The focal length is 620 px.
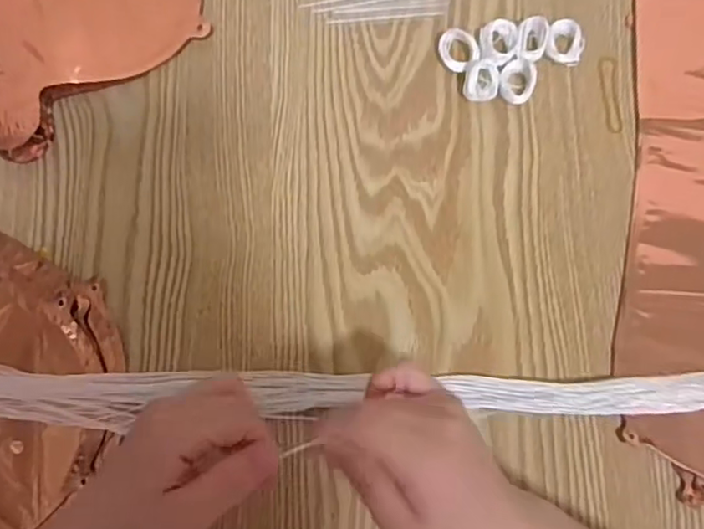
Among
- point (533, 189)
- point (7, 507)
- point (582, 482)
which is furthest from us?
point (533, 189)

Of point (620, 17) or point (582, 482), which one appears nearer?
point (582, 482)

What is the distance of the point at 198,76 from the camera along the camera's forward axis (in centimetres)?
43.7

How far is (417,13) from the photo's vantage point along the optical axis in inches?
18.31

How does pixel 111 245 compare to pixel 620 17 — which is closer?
pixel 111 245

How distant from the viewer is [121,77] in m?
0.43

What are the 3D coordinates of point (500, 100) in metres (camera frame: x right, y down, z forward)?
(0.095, -0.105, 0.446)

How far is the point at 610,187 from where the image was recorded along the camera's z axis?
0.44 meters

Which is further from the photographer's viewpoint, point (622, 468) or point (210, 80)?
point (210, 80)

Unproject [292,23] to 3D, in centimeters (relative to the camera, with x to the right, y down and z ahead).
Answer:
(-4.4, -16.1, 45.4)

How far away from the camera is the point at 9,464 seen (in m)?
0.34

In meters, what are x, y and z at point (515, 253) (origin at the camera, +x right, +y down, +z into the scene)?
(0.102, -0.004, 0.416)

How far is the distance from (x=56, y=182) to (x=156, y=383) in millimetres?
152

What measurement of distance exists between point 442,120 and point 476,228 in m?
0.08

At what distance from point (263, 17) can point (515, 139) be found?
0.621 feet

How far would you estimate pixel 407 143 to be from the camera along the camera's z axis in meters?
0.43

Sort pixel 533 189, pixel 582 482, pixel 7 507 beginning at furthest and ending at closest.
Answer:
pixel 533 189 > pixel 582 482 > pixel 7 507

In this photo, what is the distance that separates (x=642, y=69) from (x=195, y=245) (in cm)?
31.8

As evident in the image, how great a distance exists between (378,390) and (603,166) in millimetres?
228

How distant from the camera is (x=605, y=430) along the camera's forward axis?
1.266 ft

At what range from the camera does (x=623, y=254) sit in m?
0.42

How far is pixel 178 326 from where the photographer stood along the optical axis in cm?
38.1

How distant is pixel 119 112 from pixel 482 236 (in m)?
0.25
